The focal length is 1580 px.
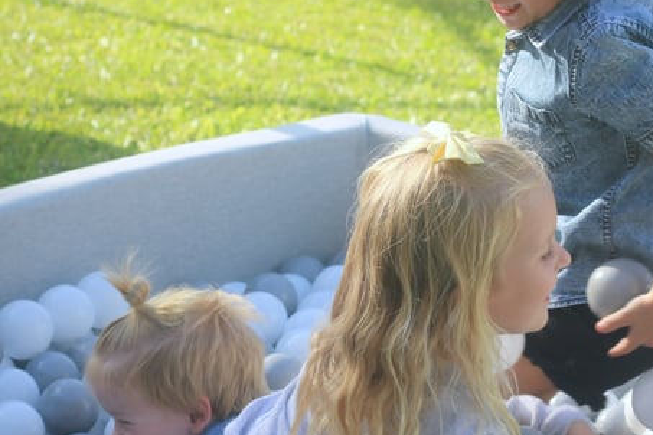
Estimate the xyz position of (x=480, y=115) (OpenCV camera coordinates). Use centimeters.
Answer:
(47, -31, 483)

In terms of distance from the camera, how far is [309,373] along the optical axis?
2131 mm

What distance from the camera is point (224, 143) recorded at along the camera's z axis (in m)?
3.22

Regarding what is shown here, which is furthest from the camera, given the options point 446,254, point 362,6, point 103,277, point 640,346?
point 362,6

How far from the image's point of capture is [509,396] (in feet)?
8.86

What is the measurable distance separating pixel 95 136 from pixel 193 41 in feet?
3.98

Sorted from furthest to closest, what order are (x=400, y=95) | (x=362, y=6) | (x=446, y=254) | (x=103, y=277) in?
(x=362, y=6)
(x=400, y=95)
(x=103, y=277)
(x=446, y=254)

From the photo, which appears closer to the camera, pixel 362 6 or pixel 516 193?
pixel 516 193

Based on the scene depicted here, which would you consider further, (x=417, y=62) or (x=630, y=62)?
(x=417, y=62)

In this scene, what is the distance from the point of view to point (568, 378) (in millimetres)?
2707

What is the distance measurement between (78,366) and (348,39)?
3.00m

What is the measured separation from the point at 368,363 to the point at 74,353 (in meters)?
1.06

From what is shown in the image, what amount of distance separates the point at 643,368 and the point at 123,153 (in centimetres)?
209

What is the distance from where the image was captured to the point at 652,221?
8.39 ft

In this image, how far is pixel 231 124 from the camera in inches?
182

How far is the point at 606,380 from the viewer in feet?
8.69

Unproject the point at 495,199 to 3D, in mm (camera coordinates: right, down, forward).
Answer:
(219, -24, 2040)

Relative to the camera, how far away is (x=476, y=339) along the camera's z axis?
207 centimetres

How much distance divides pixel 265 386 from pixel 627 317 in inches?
25.3

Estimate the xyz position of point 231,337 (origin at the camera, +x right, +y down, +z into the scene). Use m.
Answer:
(-0.16, 0.20, 2.60)

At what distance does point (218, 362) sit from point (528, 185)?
2.39ft

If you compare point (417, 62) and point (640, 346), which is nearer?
point (640, 346)

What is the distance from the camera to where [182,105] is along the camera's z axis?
190 inches
